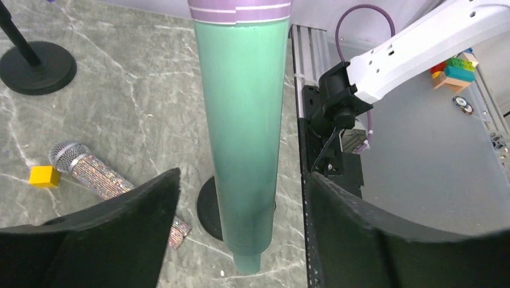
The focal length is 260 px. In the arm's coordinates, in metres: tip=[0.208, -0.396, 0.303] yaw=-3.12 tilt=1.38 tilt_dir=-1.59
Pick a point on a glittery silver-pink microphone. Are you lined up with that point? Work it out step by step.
Glittery silver-pink microphone: at (90, 171)
Spot straight below the gripper: (243, 176)
Offset right in the image ≈ -0.182 m
Offset up in the image ≈ 0.080 m
Image right, in the arm's axes = (cos(yaw), sin(yaw)) = (cos(-3.12), sin(-3.12)) = (-1.000, -0.022)
Image up, in the arm's axes = (-sin(yaw), cos(yaw)) = (0.022, -1.000)
Move = offset right * image right + offset up * image up = -0.182 * (-1.000, -0.022) + 0.080 * (0.022, -1.000) = (0.184, -0.076) m
Goal = tip + move = (0.208, -0.396) + (0.184, -0.076) = (0.392, -0.472) m
Length of the move = sqrt(0.184^2 + (-0.076)^2) = 0.199 m
Lined up (within 0.02 m)? 0.199 >= 0.02, so no
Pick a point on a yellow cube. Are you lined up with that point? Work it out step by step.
Yellow cube: at (44, 175)
Spot straight below the gripper: (243, 176)
Offset right in the image ≈ -0.246 m
Offset up in the image ≈ 0.074 m
Image right, in the arm's axes = (cos(yaw), sin(yaw)) = (cos(-3.12), sin(-3.12)) = (-1.000, -0.022)
Image up, in the arm's axes = (-sin(yaw), cos(yaw)) = (0.022, -1.000)
Move = offset right * image right + offset up * image up = -0.246 * (-1.000, -0.022) + 0.074 * (0.022, -1.000) = (0.248, -0.069) m
Goal = tip + move = (0.208, -0.396) + (0.248, -0.069) = (0.456, -0.465) m
Length of the move = sqrt(0.248^2 + (-0.069)^2) = 0.257 m
Lined up (within 0.02 m)? 0.257 >= 0.02, so no
